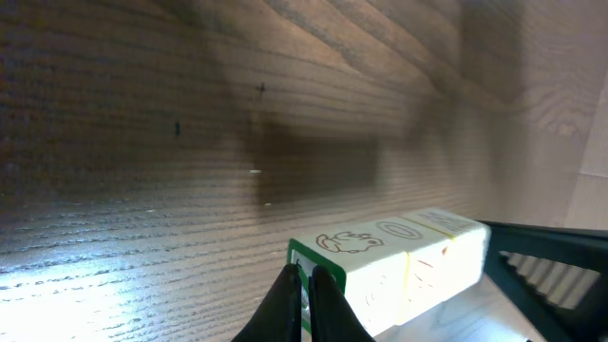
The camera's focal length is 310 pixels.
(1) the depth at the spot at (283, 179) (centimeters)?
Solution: 15
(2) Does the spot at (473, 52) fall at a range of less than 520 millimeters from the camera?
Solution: Yes.
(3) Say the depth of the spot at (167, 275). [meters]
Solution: 0.12
